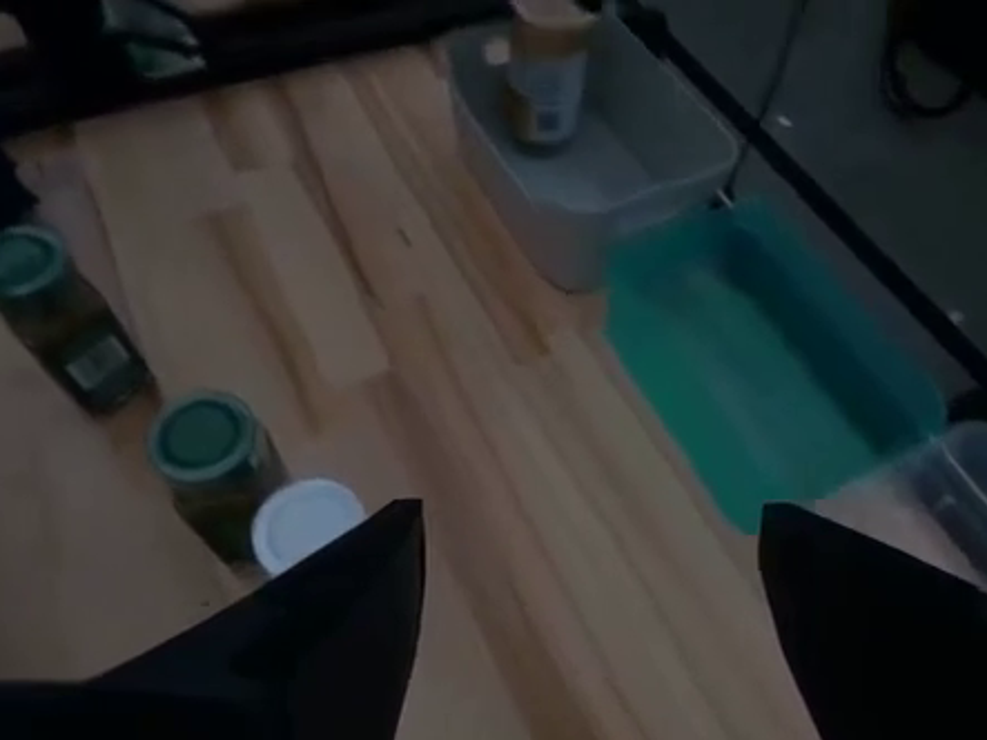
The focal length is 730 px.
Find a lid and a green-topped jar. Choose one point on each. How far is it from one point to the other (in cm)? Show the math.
Lid: at (310, 513), depth ≈ 29.2 cm
Green-topped jar: at (18, 268), depth ≈ 34.3 cm
Gap across the image ≈ 19.0 cm
Depth gap = 34.3 - 29.2 = 5.1 cm
Straight-line distance = √(gap across the image² + depth gap²) = √(19.0² + 5.1²) = 19.7 cm
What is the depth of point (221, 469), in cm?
29.9
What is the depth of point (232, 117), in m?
0.567
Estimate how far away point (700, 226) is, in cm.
47.1
